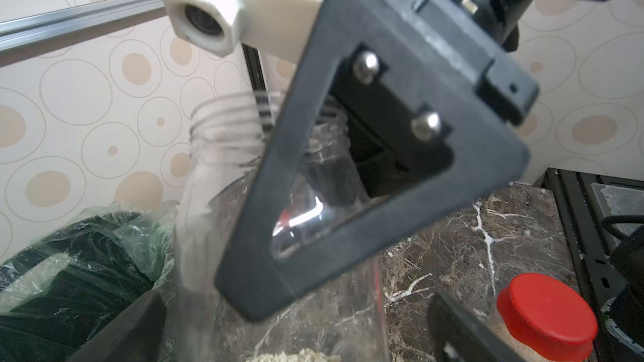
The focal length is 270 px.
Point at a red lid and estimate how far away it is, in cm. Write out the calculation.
Pixel: (548, 317)
Opposite edges: (529, 346), (569, 287)
Size in the image = √((569 - 529)² + (346 - 287)²) = 71 px
Real size ≈ 7.0 cm
Depth = focal length × real size / size in the image = 270 × 7.0 / 71 = 26.6 cm
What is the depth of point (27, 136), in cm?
41.5
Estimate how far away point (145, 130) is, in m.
0.573
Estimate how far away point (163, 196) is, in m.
0.630
